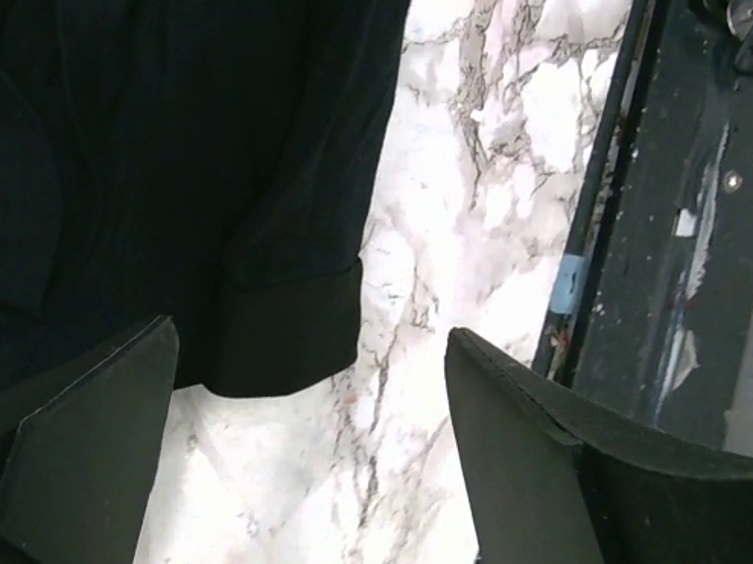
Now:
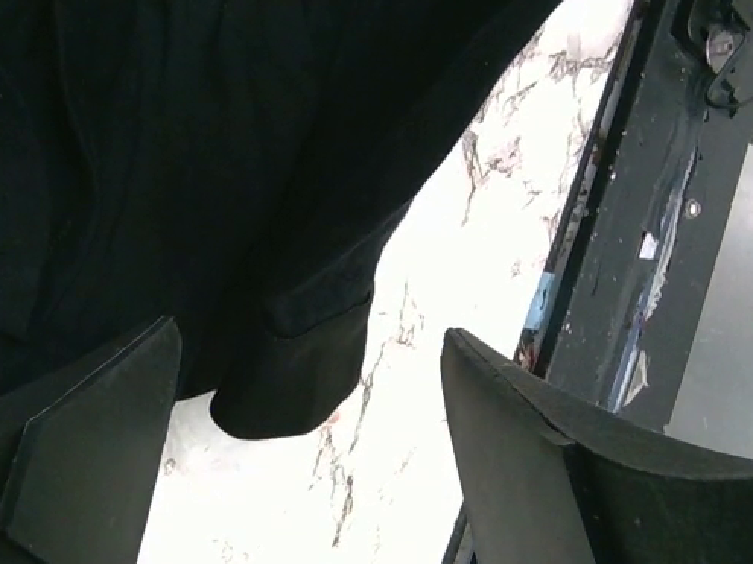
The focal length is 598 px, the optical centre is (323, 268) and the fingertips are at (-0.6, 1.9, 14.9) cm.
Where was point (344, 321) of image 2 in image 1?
[315, 286]
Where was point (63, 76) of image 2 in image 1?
[71, 94]
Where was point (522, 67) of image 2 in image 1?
[520, 54]
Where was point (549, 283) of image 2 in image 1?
[579, 266]
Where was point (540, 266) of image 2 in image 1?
[560, 247]
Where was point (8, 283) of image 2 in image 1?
[25, 270]
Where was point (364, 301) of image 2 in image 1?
[345, 271]
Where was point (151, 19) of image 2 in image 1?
[146, 42]
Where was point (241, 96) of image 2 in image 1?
[232, 101]
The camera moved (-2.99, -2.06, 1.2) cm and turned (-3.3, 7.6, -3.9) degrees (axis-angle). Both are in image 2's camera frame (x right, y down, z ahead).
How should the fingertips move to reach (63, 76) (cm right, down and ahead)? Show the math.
Same point in image 1: (71, 94)
Lens distortion: small
With the camera's turn undone = (71, 94) rotated by (3.3, -7.6, 3.9) degrees = (-20, 21)
Disparity in x = -20 − 63 = -83 px
Pixels from centre = -20 − 323 = -343 px
Depth = (focal length × move right − pixels from centre × move ahead) ÷ disparity = (598 × (-2.99) − (-343) × 1.2) ÷ (-83) = (-1788.02 − (-411.6)) ÷ (-83) = -1376.42 ÷ (-83) = 16.6 cm
Right of the camera = (x − centre x) × depth ÷ focal length = (63 − 323) × 16.6 ÷ 598 = -7.2 cm
Down from the camera = (y − centre y) × depth ÷ focal length = (76 − 268) × 16.6 ÷ 598 = -5.3 cm
From the fingertips = (right, down, depth) − fingertips = (-7.2, -5.3, 16.6) − (-0.6, 1.9, 14.9) = (-6.6, -7.2, 1.7) cm
Between the fingers? no
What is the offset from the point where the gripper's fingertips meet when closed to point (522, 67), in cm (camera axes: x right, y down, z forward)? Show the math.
Same point in image 1: (520, 54)
Lens distortion: small
With the camera's turn undone = (520, 54) rotated by (3.3, -7.6, 3.9) degrees = (453, 34)
Disparity in x = 453 − 522 = -69 px
Pixels from centre = 453 − 323 = 130 px
Depth = (focal length × move right − pixels from centre × move ahead) ÷ disparity = (598 × (-2.99) − 130 × 1.2) ÷ (-69) = (-1788.02 − 156) ÷ (-69) = -1944.02 ÷ (-69) = 28.2 cm
Right of the camera = (x − centre x) × depth ÷ focal length = (522 − 323) × 28.2 ÷ 598 = 9.4 cm
Down from the camera = (y − centre y) × depth ÷ focal length = (67 − 268) × 28.2 ÷ 598 = -9.5 cm
From the fingertips = (right, down, depth) − fingertips = (9.4, -9.5, 28.2) − (-0.6, 1.9, 14.9) = (10.0, -11.4, 13.3) cm
Between the fingers? no
